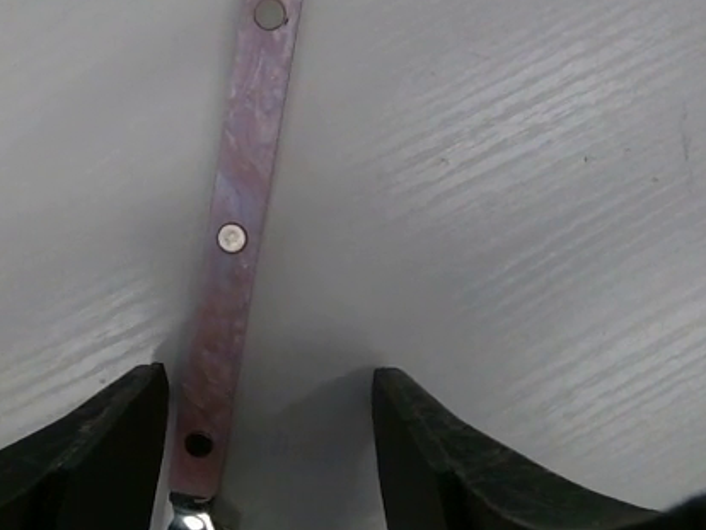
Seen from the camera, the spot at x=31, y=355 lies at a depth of 0.139m.
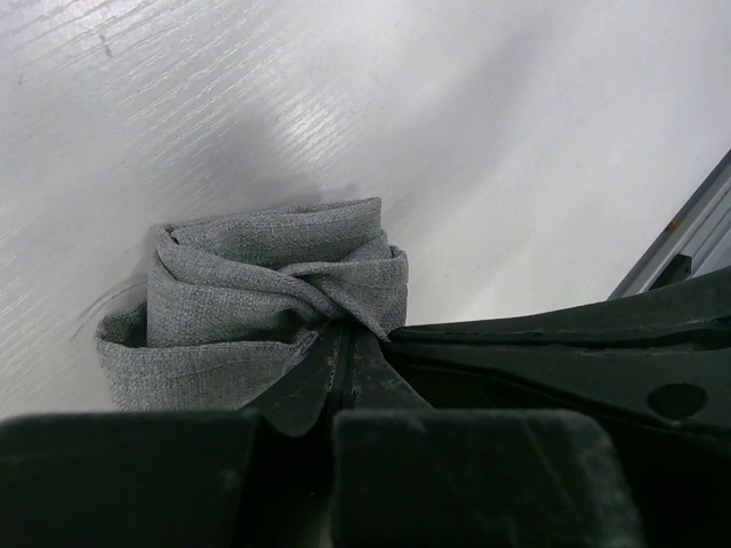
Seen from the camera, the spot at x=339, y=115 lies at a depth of 0.154m.
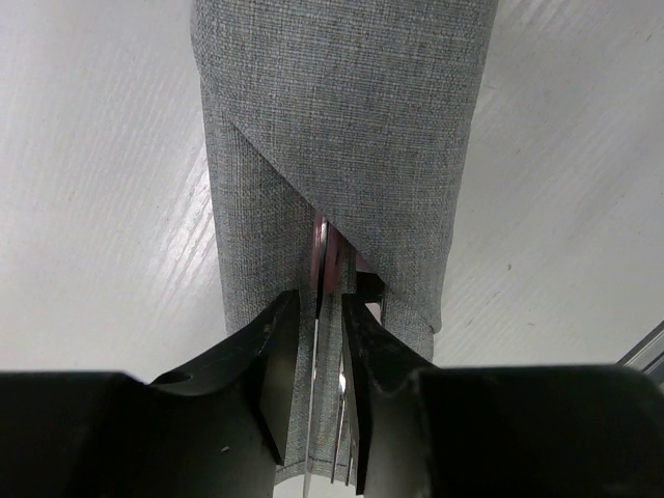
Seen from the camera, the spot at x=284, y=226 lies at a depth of 0.144m.
